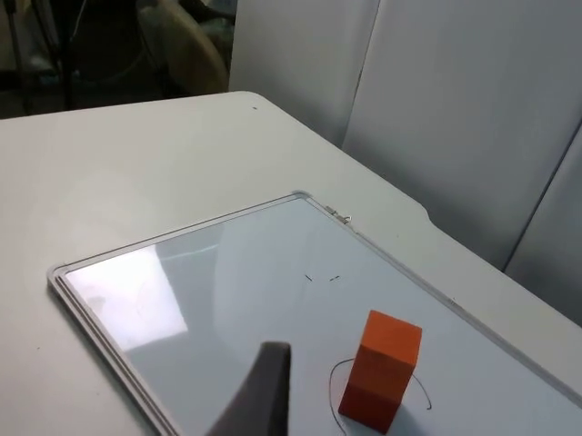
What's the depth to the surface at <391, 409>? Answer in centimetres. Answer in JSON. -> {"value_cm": 50.0}
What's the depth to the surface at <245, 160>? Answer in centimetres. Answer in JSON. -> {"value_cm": 91.6}
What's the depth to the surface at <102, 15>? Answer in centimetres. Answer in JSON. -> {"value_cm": 236.9}
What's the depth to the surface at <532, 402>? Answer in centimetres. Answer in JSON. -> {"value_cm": 59.6}
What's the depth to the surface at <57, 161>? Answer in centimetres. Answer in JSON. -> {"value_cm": 80.2}
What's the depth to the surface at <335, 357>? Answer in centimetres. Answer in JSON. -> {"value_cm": 59.0}
